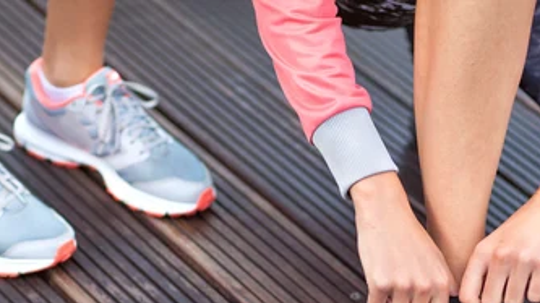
What's the gray cuff located at column 352, row 148's width (meters)?
0.07 metres wide.
I want to know how far the gray cuff located at column 352, row 148 is from the camera. (Unit: meters)
Maybe 1.88 metres.
